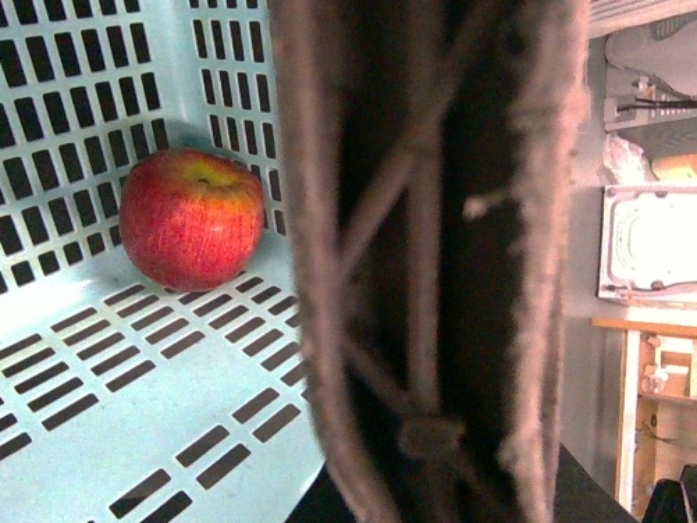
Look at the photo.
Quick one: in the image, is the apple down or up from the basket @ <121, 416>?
up
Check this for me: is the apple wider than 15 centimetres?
no
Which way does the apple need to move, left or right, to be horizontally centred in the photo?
right
